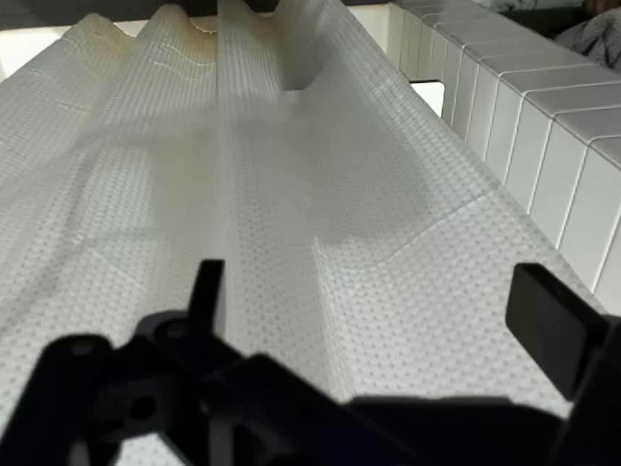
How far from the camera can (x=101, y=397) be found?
96mm

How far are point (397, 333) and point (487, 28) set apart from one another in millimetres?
750

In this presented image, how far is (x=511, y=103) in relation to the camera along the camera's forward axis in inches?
27.42

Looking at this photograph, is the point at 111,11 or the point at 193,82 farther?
the point at 111,11

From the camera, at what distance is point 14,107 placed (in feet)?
2.240

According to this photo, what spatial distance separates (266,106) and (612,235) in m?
0.406

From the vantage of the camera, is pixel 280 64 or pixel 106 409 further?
pixel 280 64

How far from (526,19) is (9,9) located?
1.146 metres

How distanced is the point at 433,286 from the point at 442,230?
0.052 metres

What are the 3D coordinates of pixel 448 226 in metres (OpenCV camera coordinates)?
(0.104, -0.005, 0.409)

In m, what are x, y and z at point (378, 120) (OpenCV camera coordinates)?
(0.071, -0.119, 0.563)

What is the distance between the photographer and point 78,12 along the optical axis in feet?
3.800

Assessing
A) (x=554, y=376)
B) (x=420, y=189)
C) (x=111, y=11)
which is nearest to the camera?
(x=554, y=376)

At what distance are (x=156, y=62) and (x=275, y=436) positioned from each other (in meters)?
0.825

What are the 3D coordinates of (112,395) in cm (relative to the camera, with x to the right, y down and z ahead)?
(-4.0, 3.3, 10.5)

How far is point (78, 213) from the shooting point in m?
0.447

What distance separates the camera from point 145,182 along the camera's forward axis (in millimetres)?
520

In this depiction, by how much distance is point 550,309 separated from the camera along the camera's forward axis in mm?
143

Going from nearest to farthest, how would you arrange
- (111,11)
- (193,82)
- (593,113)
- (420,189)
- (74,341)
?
(74,341), (420,189), (593,113), (193,82), (111,11)

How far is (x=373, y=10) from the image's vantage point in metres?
1.222

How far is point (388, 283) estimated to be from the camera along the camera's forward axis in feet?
1.297

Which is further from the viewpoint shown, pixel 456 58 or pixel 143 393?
pixel 456 58

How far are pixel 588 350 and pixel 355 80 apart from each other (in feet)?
1.827
